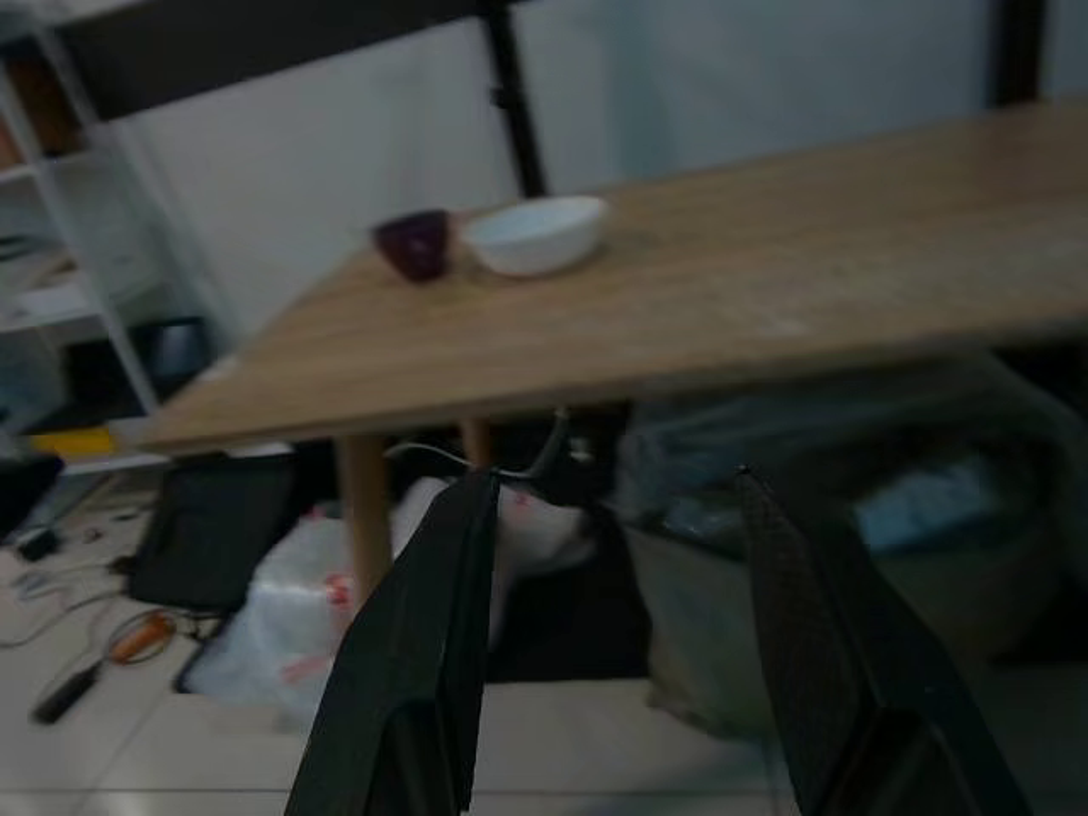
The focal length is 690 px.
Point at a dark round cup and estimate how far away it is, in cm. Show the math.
Position in the image: (413, 242)
Edge pixels: (408, 215), (422, 281)
Size in pixels = sqrt((422 - 408)^2 + (281 - 215)^2) = 67 px
Physical size ≈ 7.3 cm
Distance from the camera = focal length * physical size / size in pixels = 690 * 7.3 / 67 = 75.2 cm
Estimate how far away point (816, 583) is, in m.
0.079
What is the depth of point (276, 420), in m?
0.534
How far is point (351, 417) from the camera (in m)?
0.511
